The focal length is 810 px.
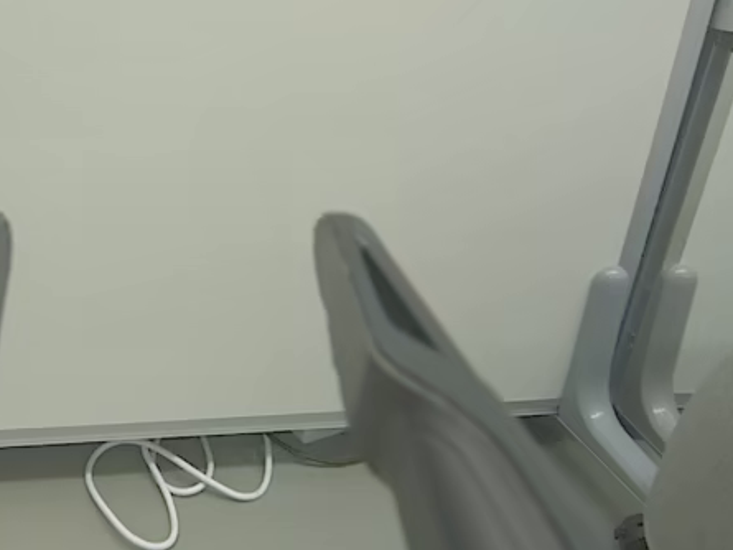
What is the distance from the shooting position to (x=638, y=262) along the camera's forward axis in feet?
3.037

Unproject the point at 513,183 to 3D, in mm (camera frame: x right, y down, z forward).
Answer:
(139, -91, 826)

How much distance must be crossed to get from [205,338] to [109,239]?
146 millimetres

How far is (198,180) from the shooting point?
711 mm

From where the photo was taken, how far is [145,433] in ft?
2.690

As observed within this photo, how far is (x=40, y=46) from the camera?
0.607 m

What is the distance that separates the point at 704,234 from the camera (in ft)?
3.083

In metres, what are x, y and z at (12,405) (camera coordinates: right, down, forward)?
(-0.341, 0.131, 0.751)

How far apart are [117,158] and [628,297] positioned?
0.568 m

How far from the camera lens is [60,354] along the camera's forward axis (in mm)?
747

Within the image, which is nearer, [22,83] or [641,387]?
[22,83]

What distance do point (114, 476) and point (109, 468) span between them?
1.6 cm

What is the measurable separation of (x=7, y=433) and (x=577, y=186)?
615 millimetres

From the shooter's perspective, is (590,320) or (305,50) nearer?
(305,50)

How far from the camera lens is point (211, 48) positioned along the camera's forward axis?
25.93 inches

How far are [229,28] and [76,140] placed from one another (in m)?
0.163

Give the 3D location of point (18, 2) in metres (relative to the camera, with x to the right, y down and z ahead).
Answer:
(-0.272, -0.216, 0.585)

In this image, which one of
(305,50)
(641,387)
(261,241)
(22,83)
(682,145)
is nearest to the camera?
(22,83)

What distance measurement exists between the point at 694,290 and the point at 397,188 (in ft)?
1.246

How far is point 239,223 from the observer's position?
29.33 inches

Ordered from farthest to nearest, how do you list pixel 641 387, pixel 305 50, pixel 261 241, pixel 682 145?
1. pixel 641 387
2. pixel 682 145
3. pixel 261 241
4. pixel 305 50

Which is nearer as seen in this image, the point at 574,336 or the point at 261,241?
the point at 261,241

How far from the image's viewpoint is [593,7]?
30.06 inches
